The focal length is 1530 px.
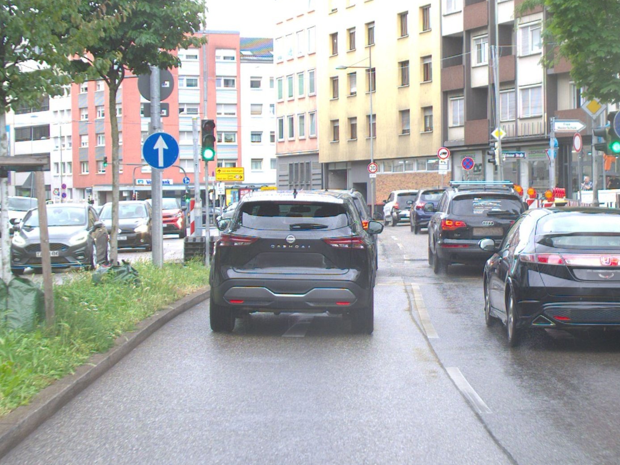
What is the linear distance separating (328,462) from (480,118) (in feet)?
232

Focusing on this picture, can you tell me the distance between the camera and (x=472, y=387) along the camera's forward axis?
12.5 meters

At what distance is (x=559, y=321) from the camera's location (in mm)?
14779

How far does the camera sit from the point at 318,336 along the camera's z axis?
16742mm

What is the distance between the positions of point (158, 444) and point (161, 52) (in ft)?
37.0

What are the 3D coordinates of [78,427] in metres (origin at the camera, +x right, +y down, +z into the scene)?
(-1.52, 1.27, 10.11)

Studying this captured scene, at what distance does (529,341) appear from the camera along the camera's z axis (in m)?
15.1

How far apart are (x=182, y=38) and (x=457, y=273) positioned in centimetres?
1094

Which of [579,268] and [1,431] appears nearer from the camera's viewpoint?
[1,431]

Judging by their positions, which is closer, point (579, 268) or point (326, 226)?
point (579, 268)

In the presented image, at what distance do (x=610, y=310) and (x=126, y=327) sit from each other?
4775mm

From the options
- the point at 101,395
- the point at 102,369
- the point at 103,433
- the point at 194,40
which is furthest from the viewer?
the point at 194,40

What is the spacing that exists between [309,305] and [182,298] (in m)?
4.18

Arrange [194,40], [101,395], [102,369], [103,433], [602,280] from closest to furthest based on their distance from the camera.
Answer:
[103,433]
[101,395]
[102,369]
[602,280]
[194,40]

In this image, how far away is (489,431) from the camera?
32.9 ft

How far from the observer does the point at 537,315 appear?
1488 cm

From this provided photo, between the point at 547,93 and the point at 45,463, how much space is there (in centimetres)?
6487

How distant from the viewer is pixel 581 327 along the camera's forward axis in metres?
14.8

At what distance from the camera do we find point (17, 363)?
11.6 m

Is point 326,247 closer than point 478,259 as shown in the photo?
Yes

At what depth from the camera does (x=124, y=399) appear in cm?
1155

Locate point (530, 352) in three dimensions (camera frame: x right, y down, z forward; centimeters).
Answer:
(218, 118, 1513)

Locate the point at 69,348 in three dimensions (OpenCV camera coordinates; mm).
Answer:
(-2010, 967, 12866)
